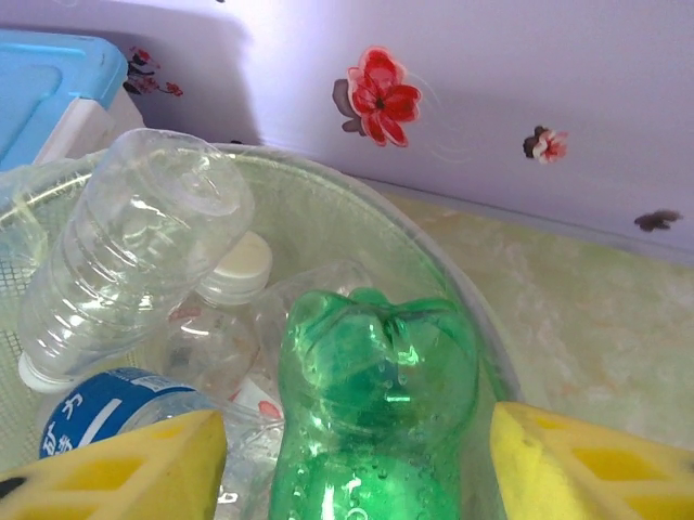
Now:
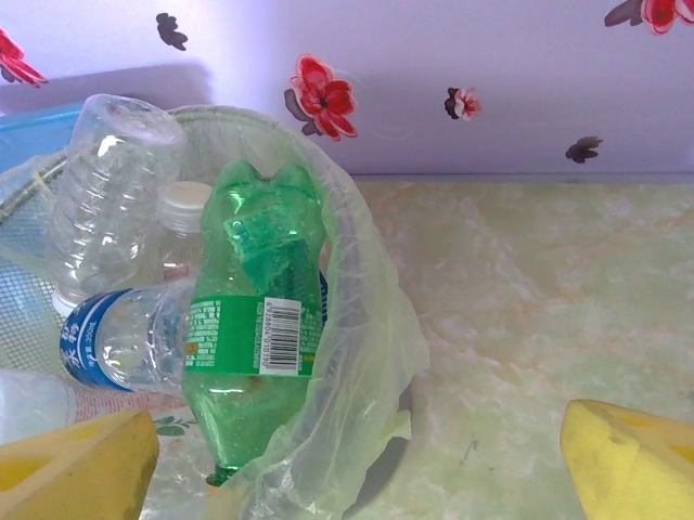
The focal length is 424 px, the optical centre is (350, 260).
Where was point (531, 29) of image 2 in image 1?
[670, 90]
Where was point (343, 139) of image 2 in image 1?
[389, 146]
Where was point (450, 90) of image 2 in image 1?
[538, 129]
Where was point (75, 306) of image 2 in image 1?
[57, 389]
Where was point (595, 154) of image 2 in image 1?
[667, 227]
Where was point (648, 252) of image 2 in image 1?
out of view
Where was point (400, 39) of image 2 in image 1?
[505, 61]
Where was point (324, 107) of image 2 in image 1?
[379, 109]
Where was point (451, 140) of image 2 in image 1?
[514, 177]
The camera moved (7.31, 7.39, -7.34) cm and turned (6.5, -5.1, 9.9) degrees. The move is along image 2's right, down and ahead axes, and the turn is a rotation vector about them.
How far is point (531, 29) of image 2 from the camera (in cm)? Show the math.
Match in image 1: (670, 90)
Lens distortion: small
With the camera's turn undone = (670, 90) rotated by (-6.5, 5.1, -9.9) degrees = (684, 78)
Disparity in x = 684 - 531 = 153 px
Pixels from centre = 684 - 350 = 334 px
Depth = (focal length * move right - pixels from centre * move ahead) / disparity = (424 * 7.31 - 334 * (-7.34)) / 153 = (3099.44 - (-2451.56)) / 153 = 5551 / 153 = 36.3 cm
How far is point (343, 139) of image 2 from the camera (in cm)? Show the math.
Match in image 1: (389, 146)
Lens distortion: small
With the camera's turn undone = (389, 146) rotated by (-6.5, 5.1, -9.9) degrees = (410, 187)
Disparity in x = 410 - 343 = 67 px
Pixels from centre = 410 - 350 = 60 px
Depth = (focal length * move right - pixels from centre * move ahead) / disparity = (424 * 7.31 - 60 * (-7.34)) / 67 = (3099.44 - (-440.4)) / 67 = 3539.84 / 67 = 52.8 cm
